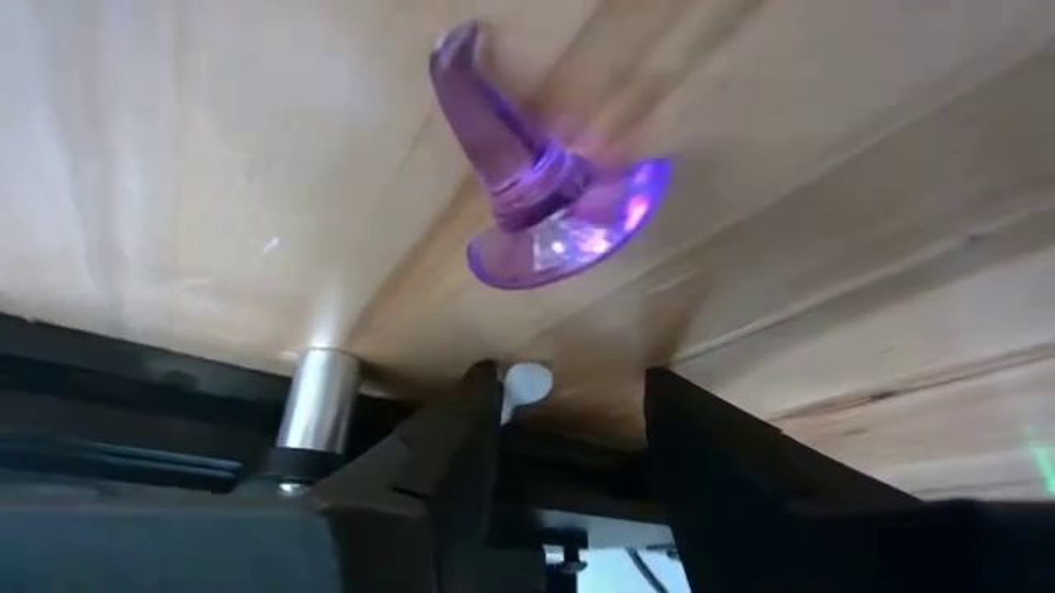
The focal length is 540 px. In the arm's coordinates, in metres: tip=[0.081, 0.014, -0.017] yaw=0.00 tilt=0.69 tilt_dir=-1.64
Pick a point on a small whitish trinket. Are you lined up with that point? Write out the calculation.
Small whitish trinket: at (526, 384)
Spot straight below the gripper: (580, 386)
Offset right in the image ≈ -0.011 m
Offset up in the image ≈ 0.005 m
Image right, in the arm's axes = (cos(yaw), sin(yaw)) = (cos(0.00), sin(0.00)) = (1.000, 0.000)
Image up, in the arm's axes = (-sin(yaw), cos(yaw)) = (0.000, 1.000)
Move = offset right × image right + offset up × image up = -0.011 × (1.000, 0.000) + 0.005 × (0.000, 1.000) = (-0.011, 0.005) m
New position = tip + move = (0.081, 0.014) + (-0.011, 0.005) = (0.070, 0.019) m
Length of the move = √((-0.011)² + 0.005²) = 0.012 m
Lined up (within 0.02 m)? 0.012 < 0.02, so yes
